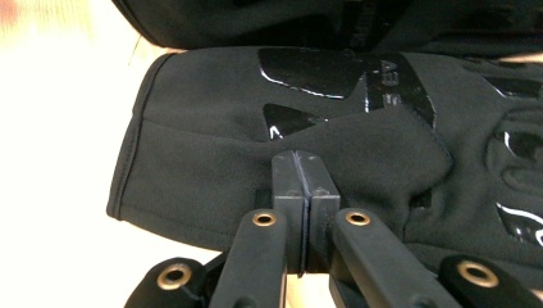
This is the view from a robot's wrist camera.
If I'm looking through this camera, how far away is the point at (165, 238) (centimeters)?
It's roughly 10.9 centimeters from the lens.
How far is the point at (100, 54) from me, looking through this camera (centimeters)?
That's 17.0 centimeters.
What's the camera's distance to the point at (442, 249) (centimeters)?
Maybe 10.2 centimeters.
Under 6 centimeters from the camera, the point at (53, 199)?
No
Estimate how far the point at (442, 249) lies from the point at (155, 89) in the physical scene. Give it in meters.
I'd say 0.154 meters.
